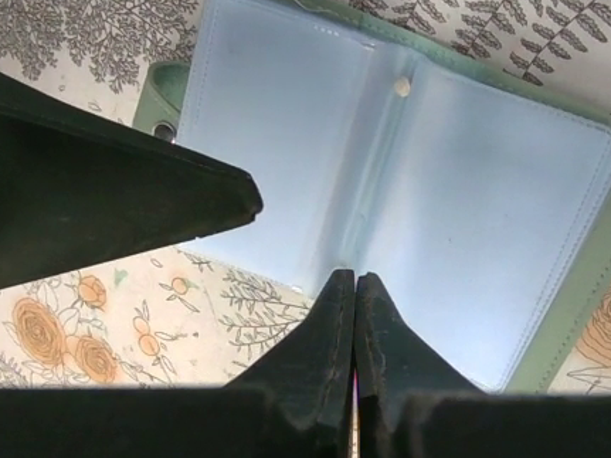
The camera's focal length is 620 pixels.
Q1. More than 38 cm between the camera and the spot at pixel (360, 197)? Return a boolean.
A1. False

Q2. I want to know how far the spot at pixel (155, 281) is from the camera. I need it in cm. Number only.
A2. 28

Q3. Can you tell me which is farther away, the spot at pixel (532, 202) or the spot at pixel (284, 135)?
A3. spot at pixel (284, 135)

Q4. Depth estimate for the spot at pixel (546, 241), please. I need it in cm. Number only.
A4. 18

